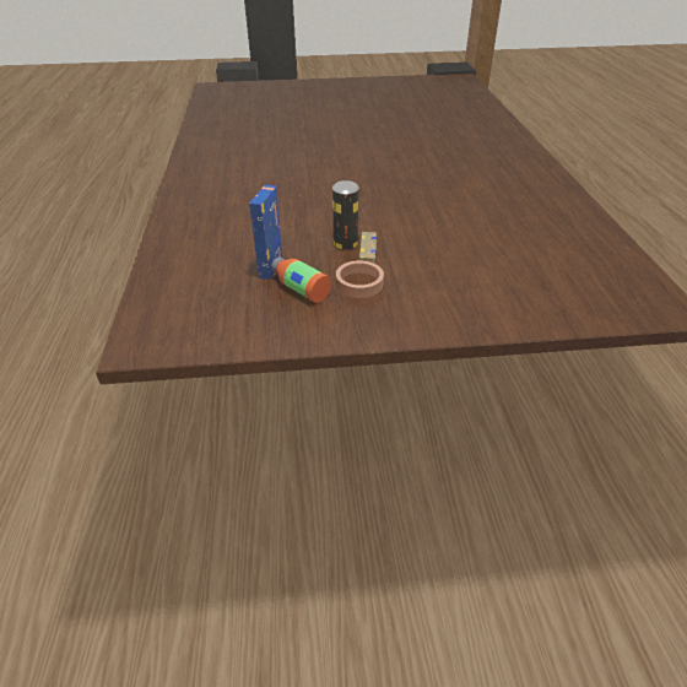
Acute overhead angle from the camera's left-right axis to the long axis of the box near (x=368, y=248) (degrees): 86
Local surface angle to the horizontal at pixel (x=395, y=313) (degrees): 0
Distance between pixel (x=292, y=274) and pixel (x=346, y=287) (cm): 10.3
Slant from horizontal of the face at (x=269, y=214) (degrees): 90
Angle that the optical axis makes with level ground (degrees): 41
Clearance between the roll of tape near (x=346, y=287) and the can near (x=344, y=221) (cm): 7.7
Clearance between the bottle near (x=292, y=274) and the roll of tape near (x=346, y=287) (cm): 1.9
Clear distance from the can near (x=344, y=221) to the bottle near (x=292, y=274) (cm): 12.6
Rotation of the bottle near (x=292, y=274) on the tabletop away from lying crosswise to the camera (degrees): 44
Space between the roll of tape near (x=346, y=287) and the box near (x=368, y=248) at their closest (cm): 2.0
